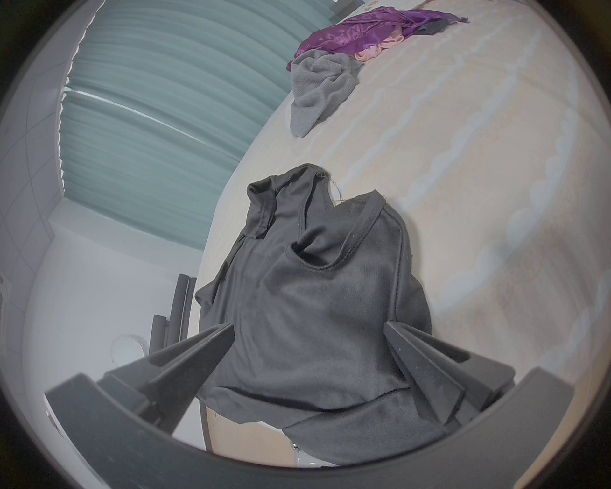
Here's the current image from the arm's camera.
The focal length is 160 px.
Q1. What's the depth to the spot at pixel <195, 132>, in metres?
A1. About 1.139 metres from the camera.

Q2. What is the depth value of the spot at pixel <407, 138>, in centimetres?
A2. Roughly 13.0 centimetres.

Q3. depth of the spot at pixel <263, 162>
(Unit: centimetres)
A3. It's about 50.9 centimetres away.

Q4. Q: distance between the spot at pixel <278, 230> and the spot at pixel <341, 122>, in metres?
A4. approx 0.203 metres

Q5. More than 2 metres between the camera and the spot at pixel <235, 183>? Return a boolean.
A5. false

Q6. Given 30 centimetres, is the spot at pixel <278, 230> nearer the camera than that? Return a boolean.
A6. true

